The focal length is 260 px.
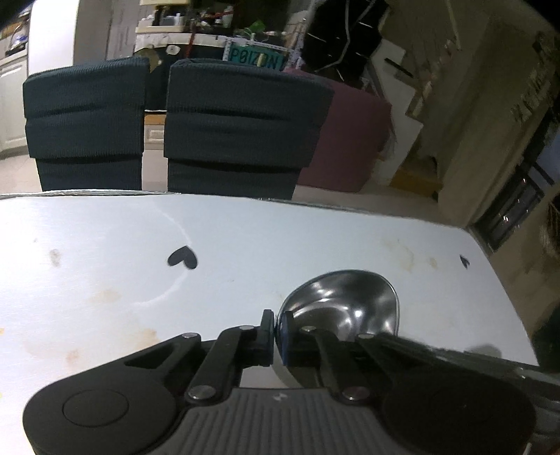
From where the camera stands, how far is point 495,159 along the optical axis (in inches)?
61.85

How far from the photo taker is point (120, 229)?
22.4 cm

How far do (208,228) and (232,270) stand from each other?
5.6 cm

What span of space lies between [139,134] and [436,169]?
8.776 feet

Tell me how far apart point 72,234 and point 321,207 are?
29.3cm

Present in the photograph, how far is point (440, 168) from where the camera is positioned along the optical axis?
2192 millimetres

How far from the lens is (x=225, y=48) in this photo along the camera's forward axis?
1161 millimetres

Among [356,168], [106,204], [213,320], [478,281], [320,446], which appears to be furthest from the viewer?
[356,168]

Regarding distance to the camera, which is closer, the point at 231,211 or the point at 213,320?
the point at 213,320

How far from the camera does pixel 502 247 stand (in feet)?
5.255

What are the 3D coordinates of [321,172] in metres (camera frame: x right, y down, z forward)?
(0.275, -0.564, 1.678)

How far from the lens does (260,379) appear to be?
0.572ft

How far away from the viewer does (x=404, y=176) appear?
207.5 cm

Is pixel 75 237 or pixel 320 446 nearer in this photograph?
pixel 320 446

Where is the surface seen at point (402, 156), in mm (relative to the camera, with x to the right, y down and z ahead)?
(1021, -829, 1903)

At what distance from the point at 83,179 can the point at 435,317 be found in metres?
0.820

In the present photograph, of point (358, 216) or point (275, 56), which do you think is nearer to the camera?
point (358, 216)

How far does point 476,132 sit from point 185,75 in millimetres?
2511

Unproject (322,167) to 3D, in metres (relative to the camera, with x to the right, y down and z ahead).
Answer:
(0.284, -0.590, 1.656)

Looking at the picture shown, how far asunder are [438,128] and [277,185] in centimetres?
215.0

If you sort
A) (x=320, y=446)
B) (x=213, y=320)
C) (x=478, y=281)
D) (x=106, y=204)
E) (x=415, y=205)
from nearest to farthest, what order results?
(x=320, y=446) < (x=213, y=320) < (x=106, y=204) < (x=478, y=281) < (x=415, y=205)

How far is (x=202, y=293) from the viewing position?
0.209 m

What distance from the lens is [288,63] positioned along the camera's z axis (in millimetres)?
1278
